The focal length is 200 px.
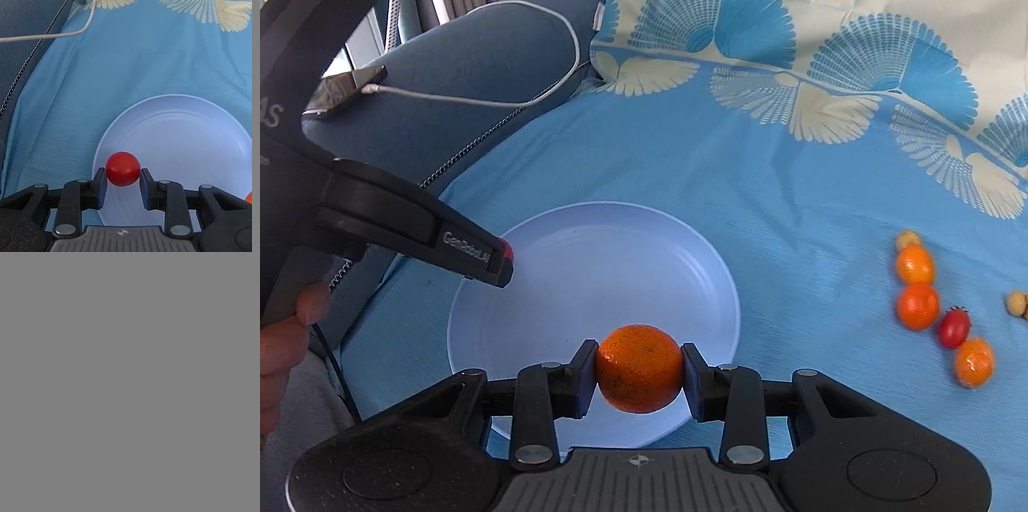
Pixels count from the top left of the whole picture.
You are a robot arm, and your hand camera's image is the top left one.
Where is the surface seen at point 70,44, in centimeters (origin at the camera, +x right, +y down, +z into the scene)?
(-9.5, -14.1, 30.5)

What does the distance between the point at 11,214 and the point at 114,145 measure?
15.5cm

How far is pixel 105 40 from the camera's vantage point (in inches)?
12.33

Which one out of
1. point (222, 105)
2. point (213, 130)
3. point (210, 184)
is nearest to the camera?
point (210, 184)

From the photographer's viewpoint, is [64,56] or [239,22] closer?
[64,56]

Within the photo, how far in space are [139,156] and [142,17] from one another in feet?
0.94

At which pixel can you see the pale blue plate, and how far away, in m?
(195, 134), 0.228 m

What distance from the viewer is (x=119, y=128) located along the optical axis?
0.713 ft

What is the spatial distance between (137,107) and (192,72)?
4.71 inches

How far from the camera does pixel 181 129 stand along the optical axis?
0.754 ft

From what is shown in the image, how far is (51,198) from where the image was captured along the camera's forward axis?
0.293 feet

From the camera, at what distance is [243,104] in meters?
0.26

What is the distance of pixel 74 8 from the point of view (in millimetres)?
371

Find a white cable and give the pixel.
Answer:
(25, 37)

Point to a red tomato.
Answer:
(122, 169)

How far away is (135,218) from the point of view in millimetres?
187

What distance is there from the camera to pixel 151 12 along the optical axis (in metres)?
0.36

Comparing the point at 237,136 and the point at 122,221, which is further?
the point at 237,136

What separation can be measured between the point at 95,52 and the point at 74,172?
19.5cm

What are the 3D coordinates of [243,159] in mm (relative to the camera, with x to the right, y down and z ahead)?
(147, 42, 209)
